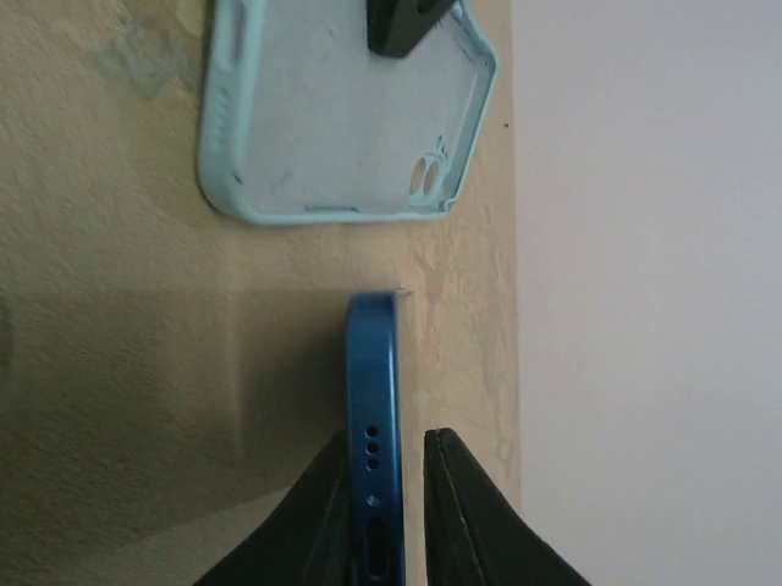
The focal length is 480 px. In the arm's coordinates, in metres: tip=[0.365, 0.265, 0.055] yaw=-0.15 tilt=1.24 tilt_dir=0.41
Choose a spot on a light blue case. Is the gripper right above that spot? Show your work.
Light blue case: at (324, 131)
Going straight down, the gripper lands at: (220, 435)
Error right in the image ≈ 0.021 m
Error up in the image ≈ 0.080 m
Image right, in the arm's axes = (cos(yaw), sin(yaw)) = (cos(-0.15), sin(-0.15)) = (0.989, -0.149)
Image up, in the arm's axes = (-sin(yaw), cos(yaw)) = (0.149, 0.989)
Move = error right × image right + error up × image up = 0.021 × (0.989, -0.149) + 0.080 × (0.149, 0.989) = (0.033, 0.076) m
Goal = tip + move = (0.365, 0.265) + (0.033, 0.076) = (0.398, 0.341) m
Length of the move = √(0.033² + 0.076²) = 0.083 m
Lined up (within 0.02 m)? 0.083 ≥ 0.02, so no
